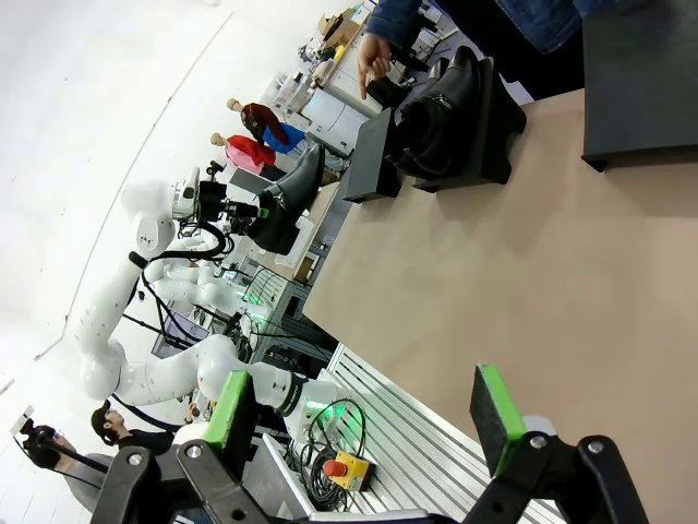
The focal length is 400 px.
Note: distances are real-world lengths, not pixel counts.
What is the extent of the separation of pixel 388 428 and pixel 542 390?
49.9 centimetres

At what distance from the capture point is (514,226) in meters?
0.587

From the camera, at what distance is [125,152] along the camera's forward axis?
3260mm

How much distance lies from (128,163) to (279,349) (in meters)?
2.491

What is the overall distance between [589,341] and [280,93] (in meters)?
3.998

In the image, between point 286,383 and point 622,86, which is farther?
point 286,383

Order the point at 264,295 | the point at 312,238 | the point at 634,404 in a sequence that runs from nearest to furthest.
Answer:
the point at 634,404
the point at 312,238
the point at 264,295

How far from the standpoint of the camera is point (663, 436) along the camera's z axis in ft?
0.855

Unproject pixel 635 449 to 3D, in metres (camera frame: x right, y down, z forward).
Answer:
(0.275, 0.173, 0.281)

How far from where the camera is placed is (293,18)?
3.678 metres

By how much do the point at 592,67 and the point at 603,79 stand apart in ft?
0.100

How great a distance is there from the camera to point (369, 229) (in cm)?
107.9

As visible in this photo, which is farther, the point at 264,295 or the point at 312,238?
the point at 264,295

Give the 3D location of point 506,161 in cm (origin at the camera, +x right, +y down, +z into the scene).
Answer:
(28.1, -19.5, 65.3)

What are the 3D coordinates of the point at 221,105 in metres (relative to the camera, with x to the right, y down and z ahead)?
(-1.274, -1.638, 3.570)

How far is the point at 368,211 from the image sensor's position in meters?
1.156

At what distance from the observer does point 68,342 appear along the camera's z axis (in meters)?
3.212

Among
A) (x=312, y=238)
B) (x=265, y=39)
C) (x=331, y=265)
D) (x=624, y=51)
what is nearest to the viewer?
(x=624, y=51)

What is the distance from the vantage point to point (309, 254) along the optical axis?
2164 millimetres

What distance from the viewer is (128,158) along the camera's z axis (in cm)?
327.6

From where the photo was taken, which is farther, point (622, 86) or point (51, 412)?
point (51, 412)

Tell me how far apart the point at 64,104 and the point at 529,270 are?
13.719ft

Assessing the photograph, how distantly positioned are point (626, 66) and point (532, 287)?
32.9cm
